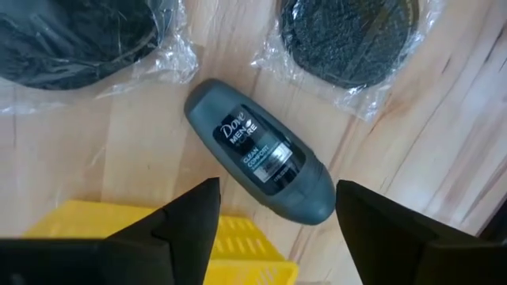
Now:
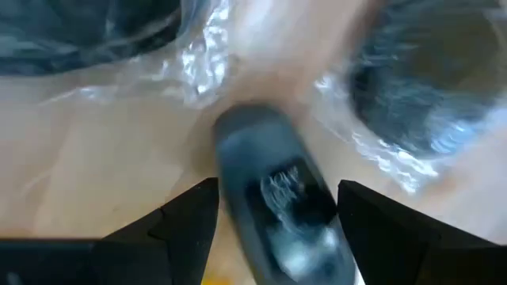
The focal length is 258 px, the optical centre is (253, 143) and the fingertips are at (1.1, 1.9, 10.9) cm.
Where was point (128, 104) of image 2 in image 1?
[141, 91]
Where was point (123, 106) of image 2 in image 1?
[138, 93]
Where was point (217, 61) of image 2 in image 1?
[188, 52]
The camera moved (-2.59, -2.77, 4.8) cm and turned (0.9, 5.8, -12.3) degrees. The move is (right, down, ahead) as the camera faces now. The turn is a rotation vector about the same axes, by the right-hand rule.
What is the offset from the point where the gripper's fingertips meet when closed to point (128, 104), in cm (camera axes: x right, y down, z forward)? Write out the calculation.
In image 1: (141, 91)
Lens distortion: small
Corrected for the turn = (141, 91) rotated by (-0.9, -5.8, 12.3) degrees = (123, 66)
Disparity in y = 66 - 104 = -38 px
Pixels from centre = 66 - 143 = -77 px
Depth = (focal length · move down - pixels from centre · move ahead) / disparity = (258 · (-2.77) - (-77) · 4.8) / (-38) = (-714.66 - (-369.6)) / (-38) = -345.06 / (-38) = 9.1 cm
Right of the camera = (x - centre x) · depth / focal length = (128 - 253) · 9.1 / 258 = -4.4 cm
Down from the camera = (y - centre y) · depth / focal length = (104 - 143) · 9.1 / 258 = -1.4 cm
From the fingertips = (right, down, depth) - fingertips = (-4.4, -1.4, 9.1) - (1.1, 1.9, 10.9) = (-5.5, -3.3, -1.8) cm
Is that point where the fingertips would close? no
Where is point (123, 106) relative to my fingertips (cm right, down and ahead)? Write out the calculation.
In image 1: (138, 93)
Lens distortion: small
Corrected for the turn = (138, 93) rotated by (-0.9, -5.8, 12.3) degrees = (120, 68)
Disparity in y = 68 - 106 = -38 px
Pixels from centre = 68 - 143 = -75 px
Depth = (focal length · move down - pixels from centre · move ahead) / disparity = (258 · (-2.77) - (-75) · 4.8) / (-38) = (-714.66 - (-360)) / (-38) = -354.66 / (-38) = 9.3 cm
Right of the camera = (x - centre x) · depth / focal length = (123 - 253) · 9.3 / 258 = -4.7 cm
Down from the camera = (y - centre y) · depth / focal length = (106 - 143) · 9.3 / 258 = -1.3 cm
From the fingertips = (right, down, depth) - fingertips = (-4.7, -1.3, 9.3) - (1.1, 1.9, 10.9) = (-5.8, -3.2, -1.6) cm
Is that point where the fingertips would close? no
